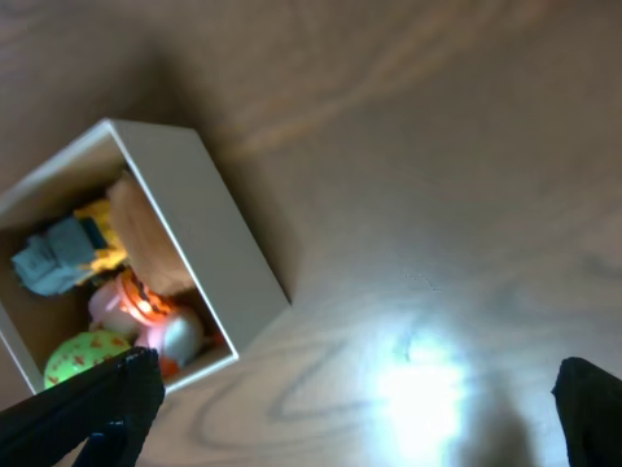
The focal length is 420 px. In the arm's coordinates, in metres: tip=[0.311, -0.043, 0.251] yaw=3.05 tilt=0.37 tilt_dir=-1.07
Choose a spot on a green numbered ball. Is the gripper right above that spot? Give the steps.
Green numbered ball: pixel (90, 348)
Where the gripper would land: (423, 235)
Gap right in the picture ≈ -0.256 m
Gap up in the picture ≈ -0.089 m
Picture right, in the arm's axes = (cos(yaw), sin(yaw)) = (cos(3.05), sin(3.05)) = (-0.996, 0.091)
Picture up, in the arm's axes = (-sin(yaw), cos(yaw)) = (-0.091, -0.996)
Move = gap right × picture right + gap up × picture up = -0.256 × (-0.996, 0.091) + (-0.089) × (-0.091, -0.996) = (0.263, 0.065) m
New position = tip + move = (0.311, -0.043) + (0.263, 0.065) = (0.574, 0.022) m
Distance to move = √(0.263² + 0.065²) = 0.271 m
Lined up (within 0.02 m)? 0.271 ≥ 0.02, so no
